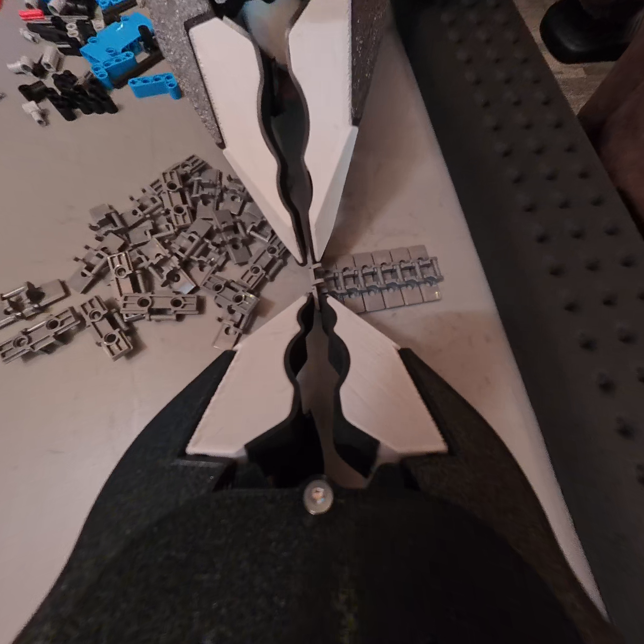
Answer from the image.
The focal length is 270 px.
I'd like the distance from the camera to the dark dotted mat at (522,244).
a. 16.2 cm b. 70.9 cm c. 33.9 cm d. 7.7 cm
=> a.
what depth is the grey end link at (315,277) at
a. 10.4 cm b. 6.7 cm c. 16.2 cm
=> c.
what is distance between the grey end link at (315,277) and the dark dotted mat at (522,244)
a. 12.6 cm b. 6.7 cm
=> a.
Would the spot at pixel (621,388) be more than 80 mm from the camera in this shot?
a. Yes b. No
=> a.
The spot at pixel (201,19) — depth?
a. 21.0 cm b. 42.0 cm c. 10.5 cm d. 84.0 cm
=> c.
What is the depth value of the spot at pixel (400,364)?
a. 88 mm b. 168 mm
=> a.
